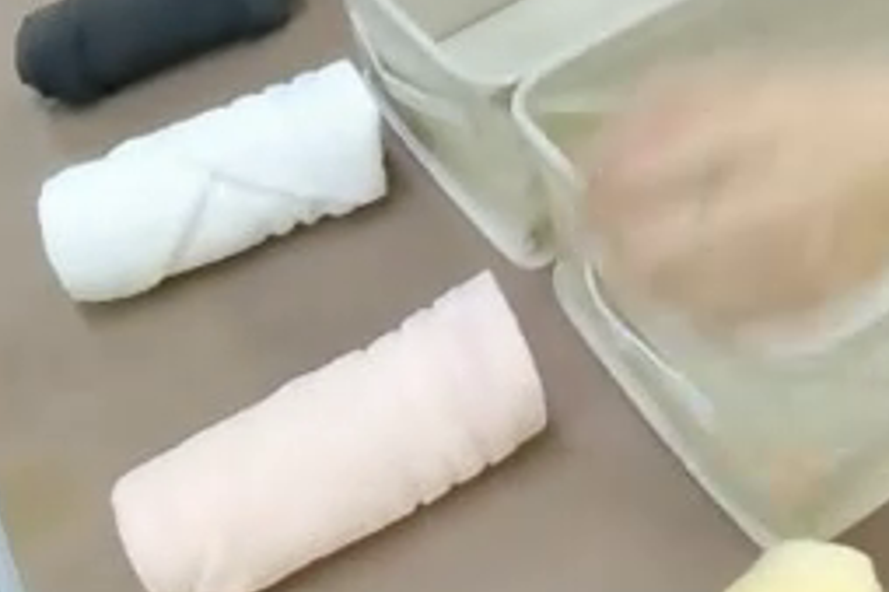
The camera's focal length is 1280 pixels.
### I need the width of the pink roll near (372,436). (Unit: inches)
3 inches.

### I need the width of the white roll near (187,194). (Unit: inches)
3 inches.

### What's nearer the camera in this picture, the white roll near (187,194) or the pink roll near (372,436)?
The pink roll.

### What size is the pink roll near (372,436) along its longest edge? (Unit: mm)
208 millimetres.

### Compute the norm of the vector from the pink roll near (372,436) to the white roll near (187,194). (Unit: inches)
8 inches.

